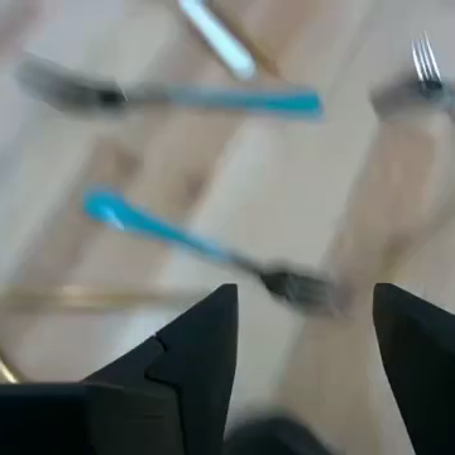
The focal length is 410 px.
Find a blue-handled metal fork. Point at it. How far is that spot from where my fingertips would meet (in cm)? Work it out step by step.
Where the fingertips would meet: at (307, 303), depth ≈ 11.0 cm
Blue-handled metal fork: at (84, 95), depth ≈ 28.2 cm
Ahead = object depth − fingertip depth = 28.2 − 11.0 = 17.2 cm
Right of the fingertips ≈ -13.9 cm
Down from the fingertips ≈ -11.3 cm
Total distance = √(ahead² + right² + down²) = √(17.2² + (-13.9)² + (-11.3)²) = 24.8 cm
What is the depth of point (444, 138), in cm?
30.7
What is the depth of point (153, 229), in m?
0.253
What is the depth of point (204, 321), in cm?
8.1
